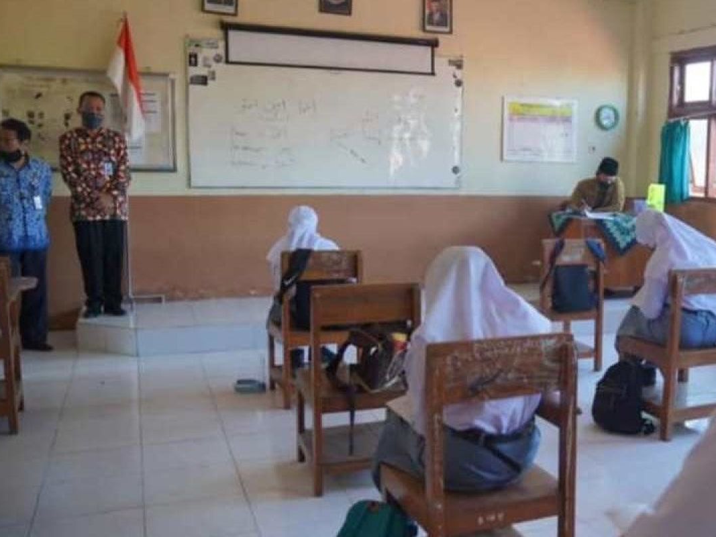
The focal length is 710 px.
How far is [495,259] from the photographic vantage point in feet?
22.1

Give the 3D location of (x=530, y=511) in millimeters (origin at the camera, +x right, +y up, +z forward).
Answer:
(480, -677, 1984)

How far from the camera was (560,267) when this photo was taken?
437 cm

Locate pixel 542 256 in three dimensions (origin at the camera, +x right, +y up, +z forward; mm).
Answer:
(1156, 73, 4466)

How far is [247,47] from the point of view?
18.8 ft

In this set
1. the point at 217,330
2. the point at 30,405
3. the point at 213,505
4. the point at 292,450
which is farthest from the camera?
the point at 217,330

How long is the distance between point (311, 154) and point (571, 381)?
437cm

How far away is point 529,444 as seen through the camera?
2028 mm

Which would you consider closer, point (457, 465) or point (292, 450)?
point (457, 465)

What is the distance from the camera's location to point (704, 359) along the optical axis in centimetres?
344

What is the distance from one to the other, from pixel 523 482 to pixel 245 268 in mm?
4202

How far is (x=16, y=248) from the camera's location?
4.70m

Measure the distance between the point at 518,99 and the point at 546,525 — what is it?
189 inches

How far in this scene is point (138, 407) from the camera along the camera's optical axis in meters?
3.90

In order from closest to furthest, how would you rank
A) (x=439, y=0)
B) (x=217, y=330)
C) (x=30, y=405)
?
1. (x=30, y=405)
2. (x=217, y=330)
3. (x=439, y=0)

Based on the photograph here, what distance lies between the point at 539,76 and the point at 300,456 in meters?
4.77

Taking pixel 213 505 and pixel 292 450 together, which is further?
pixel 292 450

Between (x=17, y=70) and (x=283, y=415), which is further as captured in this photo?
(x=17, y=70)

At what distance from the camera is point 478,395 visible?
1.84 metres

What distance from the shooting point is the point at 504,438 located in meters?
1.97

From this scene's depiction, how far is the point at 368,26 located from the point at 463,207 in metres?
1.80

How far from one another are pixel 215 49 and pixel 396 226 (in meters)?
2.12

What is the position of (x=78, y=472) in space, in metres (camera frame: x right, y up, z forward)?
(-1.19, -0.87, 3.06)
